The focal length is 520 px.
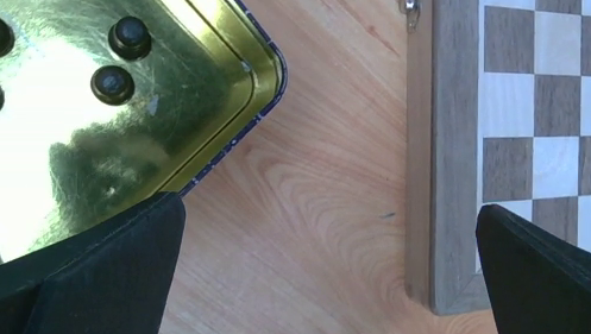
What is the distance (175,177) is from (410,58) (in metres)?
0.123

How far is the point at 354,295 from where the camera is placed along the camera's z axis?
0.248 metres

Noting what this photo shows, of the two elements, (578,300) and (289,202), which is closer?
(578,300)

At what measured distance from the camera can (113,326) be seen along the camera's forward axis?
4.31 inches

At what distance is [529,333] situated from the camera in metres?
0.108

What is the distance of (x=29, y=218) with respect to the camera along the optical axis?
7.93 inches

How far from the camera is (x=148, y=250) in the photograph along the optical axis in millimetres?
127

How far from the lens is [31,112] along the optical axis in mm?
198

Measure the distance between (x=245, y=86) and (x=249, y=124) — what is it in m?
0.053

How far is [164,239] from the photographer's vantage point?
0.139 m

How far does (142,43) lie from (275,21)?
0.064 metres

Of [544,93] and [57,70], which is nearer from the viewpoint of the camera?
[57,70]

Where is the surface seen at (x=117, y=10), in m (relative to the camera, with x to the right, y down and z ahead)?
(-0.070, -0.062, 0.204)

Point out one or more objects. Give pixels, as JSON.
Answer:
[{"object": "yellow tray", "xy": [233, 37]}]

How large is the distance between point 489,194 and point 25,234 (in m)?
0.197

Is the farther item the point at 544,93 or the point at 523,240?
the point at 544,93

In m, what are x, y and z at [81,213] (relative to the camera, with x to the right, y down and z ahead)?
(-0.083, 0.018, 0.207)

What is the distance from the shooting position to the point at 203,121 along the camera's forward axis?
0.217 meters
